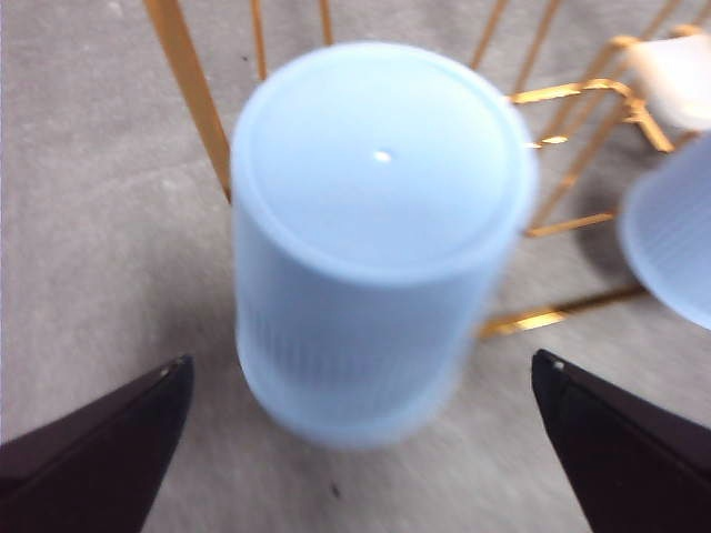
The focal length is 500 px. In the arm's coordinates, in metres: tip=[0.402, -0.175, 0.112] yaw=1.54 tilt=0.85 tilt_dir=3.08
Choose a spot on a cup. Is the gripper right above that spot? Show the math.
Cup: pixel (377, 239)
Spot straight below the gripper: (363, 369)
Offset right in the picture ≈ 0.002 m
Offset up in the picture ≈ 0.010 m
Picture right, in the arm's axes = (cos(yaw), sin(yaw)) = (cos(1.54), sin(1.54)) = (0.031, 1.000)
Picture up, in the arm's axes = (-sin(yaw), cos(yaw)) = (-1.000, 0.031)
Move = offset right × picture right + offset up × picture up = 0.002 × (0.031, 1.000) + 0.010 × (-1.000, 0.031) = (-0.010, 0.002) m
Target = tip + move = (0.402, -0.175) + (-0.010, 0.002) = (0.392, -0.173) m
Distance to move = √((-0.010)² + 0.002²) = 0.010 m
Lined up (within 0.02 m)? 0.010 < 0.02, so yes
